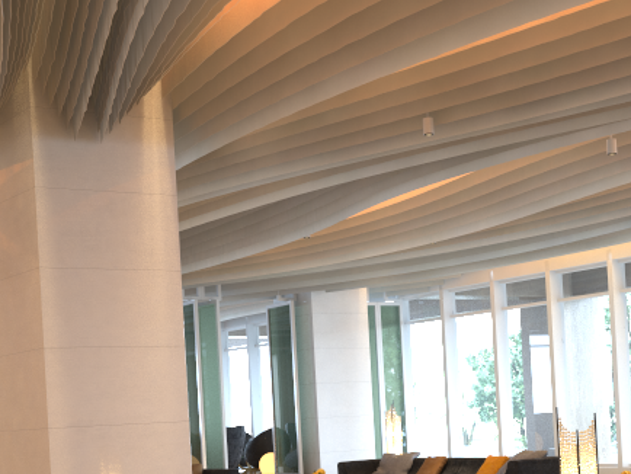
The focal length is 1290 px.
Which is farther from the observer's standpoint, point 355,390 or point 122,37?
point 355,390

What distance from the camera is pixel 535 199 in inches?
592

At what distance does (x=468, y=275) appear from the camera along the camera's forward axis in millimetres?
23405

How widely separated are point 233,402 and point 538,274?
10.6 metres

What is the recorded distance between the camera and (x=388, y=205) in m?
17.2

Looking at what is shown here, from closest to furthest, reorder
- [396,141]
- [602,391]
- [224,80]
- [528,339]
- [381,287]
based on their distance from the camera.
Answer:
1. [224,80]
2. [396,141]
3. [602,391]
4. [528,339]
5. [381,287]

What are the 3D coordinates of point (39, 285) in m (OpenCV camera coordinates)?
(-2.14, 0.38, 10.04)

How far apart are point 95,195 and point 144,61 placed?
1585 mm

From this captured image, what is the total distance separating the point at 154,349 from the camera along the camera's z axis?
1052 cm

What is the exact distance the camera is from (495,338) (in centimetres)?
2276

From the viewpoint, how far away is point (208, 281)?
67.9ft

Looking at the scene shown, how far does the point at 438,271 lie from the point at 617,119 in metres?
10.9

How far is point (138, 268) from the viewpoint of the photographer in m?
10.5

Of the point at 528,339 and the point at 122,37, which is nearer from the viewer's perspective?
the point at 122,37

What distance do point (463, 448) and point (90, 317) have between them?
14.5 meters

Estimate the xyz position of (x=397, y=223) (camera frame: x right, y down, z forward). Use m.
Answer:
(1.09, -0.17, 17.29)

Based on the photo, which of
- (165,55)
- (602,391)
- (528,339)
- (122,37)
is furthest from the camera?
(528,339)

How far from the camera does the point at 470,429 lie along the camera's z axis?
23.5 metres

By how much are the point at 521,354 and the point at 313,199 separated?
844 centimetres

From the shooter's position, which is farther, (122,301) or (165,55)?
(122,301)

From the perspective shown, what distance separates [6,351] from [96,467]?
1.31 meters

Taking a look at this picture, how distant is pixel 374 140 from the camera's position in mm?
11506

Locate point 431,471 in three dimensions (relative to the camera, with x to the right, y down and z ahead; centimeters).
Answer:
(158, 319, 1739)
